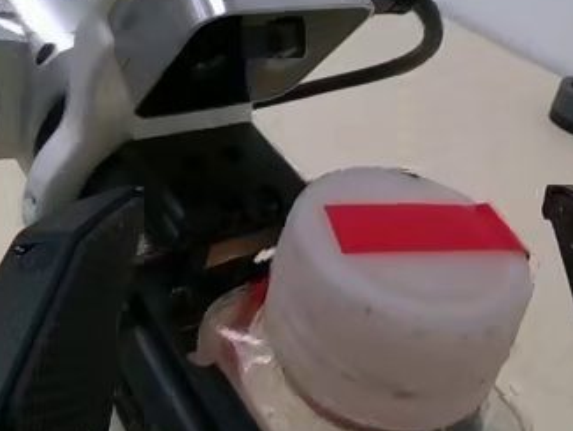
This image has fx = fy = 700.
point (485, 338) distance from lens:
10.1 centimeters
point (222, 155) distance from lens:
17.9 centimeters
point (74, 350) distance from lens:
7.5 centimeters
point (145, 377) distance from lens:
14.7 centimeters
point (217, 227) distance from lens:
16.2 centimeters
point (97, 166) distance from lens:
17.8 centimeters
